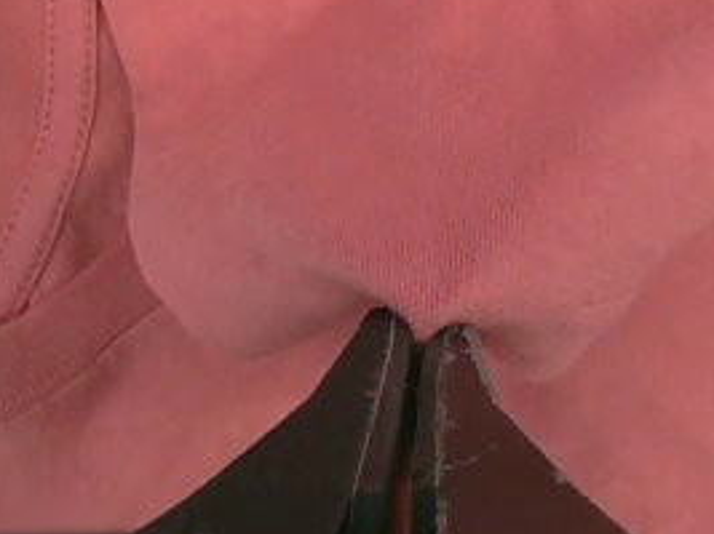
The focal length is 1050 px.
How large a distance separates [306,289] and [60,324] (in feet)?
0.289

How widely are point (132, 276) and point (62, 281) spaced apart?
0.014 meters

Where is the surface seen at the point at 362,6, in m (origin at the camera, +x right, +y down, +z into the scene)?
(0.001, -0.054, 0.213)

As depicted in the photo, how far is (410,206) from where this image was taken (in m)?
0.165

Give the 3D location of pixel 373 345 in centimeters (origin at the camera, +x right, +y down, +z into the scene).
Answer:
(0.2, 0.9, 12.7)

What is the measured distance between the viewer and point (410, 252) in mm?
158

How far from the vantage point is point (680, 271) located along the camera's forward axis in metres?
0.254

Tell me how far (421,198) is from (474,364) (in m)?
0.051

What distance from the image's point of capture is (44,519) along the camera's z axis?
0.773 ft

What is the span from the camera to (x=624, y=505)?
26.0 centimetres

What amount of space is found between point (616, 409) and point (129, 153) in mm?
131

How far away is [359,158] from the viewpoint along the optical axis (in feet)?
0.573

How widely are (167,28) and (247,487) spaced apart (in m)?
0.156

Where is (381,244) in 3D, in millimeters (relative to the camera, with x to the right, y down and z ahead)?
(4, -4, 159)

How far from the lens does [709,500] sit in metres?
0.263

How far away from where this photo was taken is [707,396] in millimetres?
259

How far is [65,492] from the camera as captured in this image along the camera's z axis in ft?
0.776
